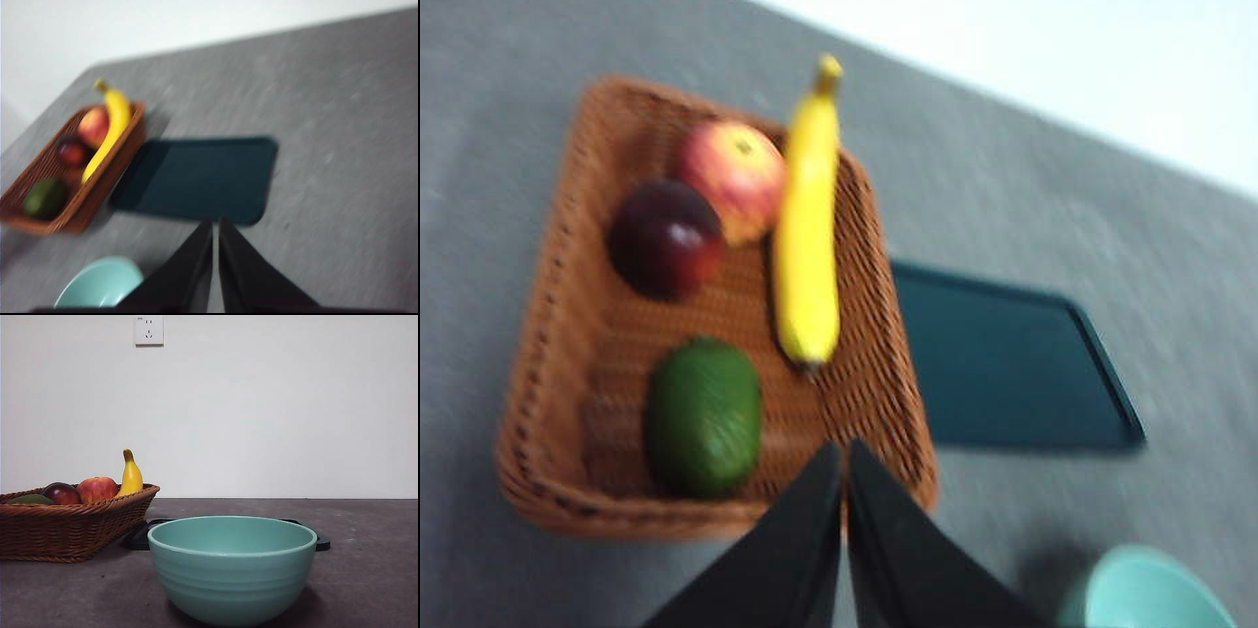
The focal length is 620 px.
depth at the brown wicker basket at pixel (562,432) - 27.3 cm.
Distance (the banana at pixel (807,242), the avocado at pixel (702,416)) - 15.0 cm.
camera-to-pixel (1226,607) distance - 43.7 cm.
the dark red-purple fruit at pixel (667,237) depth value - 32.7 cm.
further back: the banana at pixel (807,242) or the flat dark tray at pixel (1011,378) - The flat dark tray.
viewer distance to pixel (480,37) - 44.0 cm.
